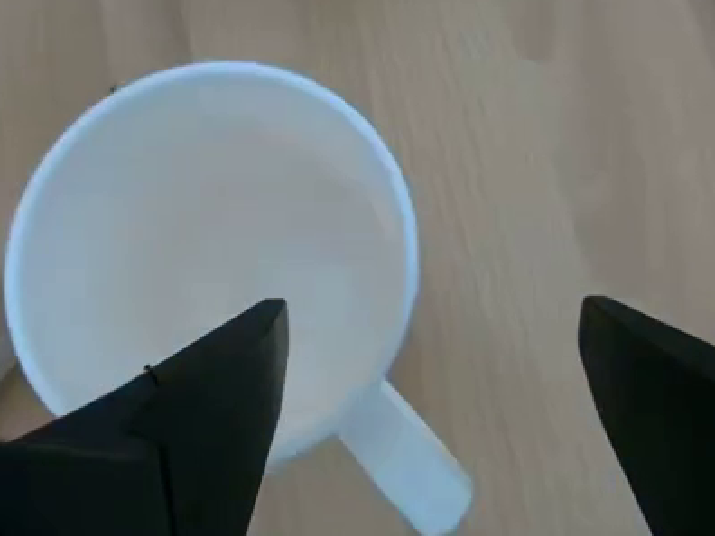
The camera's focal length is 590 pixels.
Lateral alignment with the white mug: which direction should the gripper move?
left
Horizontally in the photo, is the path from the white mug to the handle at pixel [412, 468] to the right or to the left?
right
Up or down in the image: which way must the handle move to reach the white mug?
up
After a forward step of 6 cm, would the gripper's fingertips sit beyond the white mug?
yes
